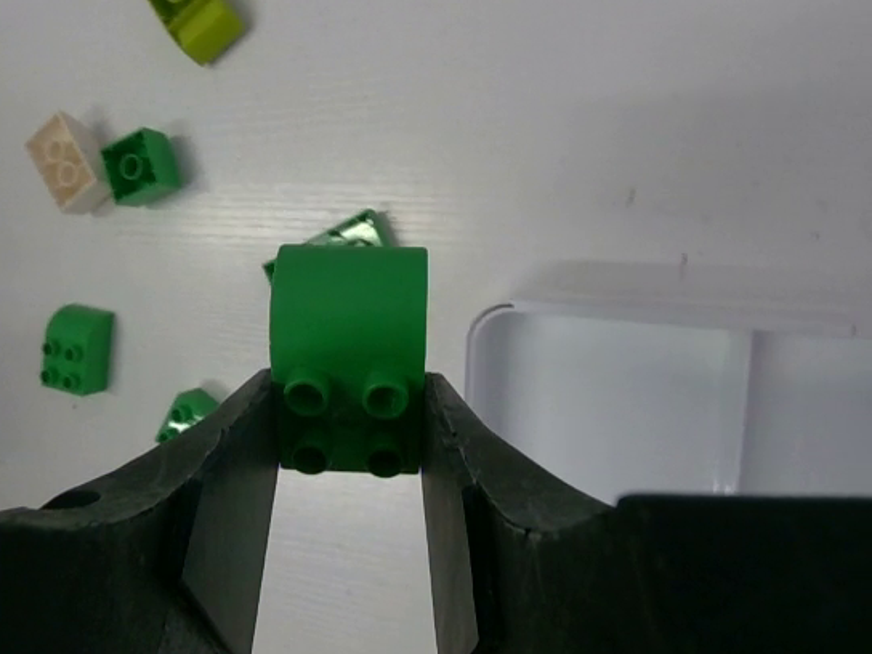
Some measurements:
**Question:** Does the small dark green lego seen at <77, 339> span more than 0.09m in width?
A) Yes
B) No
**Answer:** B)

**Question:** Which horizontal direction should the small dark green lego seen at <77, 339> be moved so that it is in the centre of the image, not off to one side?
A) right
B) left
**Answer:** A)

